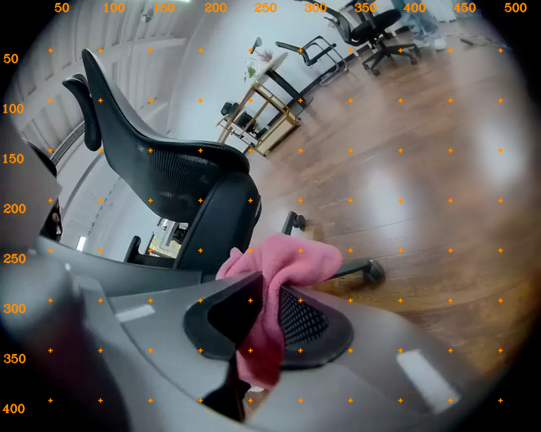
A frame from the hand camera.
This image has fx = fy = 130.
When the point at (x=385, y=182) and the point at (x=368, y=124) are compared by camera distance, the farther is the point at (x=368, y=124).
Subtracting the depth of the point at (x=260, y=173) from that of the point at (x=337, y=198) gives -102.1 centimeters.
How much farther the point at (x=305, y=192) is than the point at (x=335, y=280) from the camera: 34.5 centimeters.
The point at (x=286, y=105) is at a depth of 221.3 centimeters.
